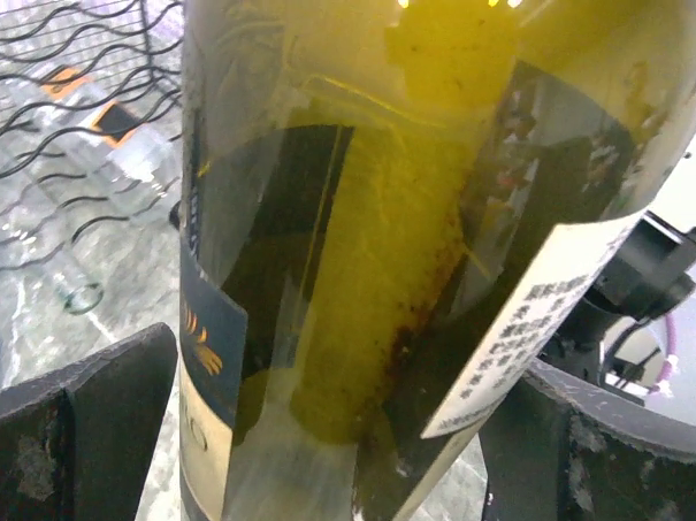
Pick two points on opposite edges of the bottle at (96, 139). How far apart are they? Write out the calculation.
Actual span: about 6.3 cm
Edge pixels: (75, 160), (129, 108)
Apparent span = sqrt((129 - 75)^2 + (160 - 108)^2) = 75 px
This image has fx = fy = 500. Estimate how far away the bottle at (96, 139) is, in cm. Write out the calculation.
Depth = focal length * actual span / apparent span = 500 * 6.3 / 75 = 42.0 cm
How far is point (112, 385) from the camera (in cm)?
10.9
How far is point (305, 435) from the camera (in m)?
0.085
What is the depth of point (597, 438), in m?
0.075
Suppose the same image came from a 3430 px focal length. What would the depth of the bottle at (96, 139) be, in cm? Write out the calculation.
Depth = focal length * actual span / apparent span = 3430 * 6.3 / 75 = 288.1 cm
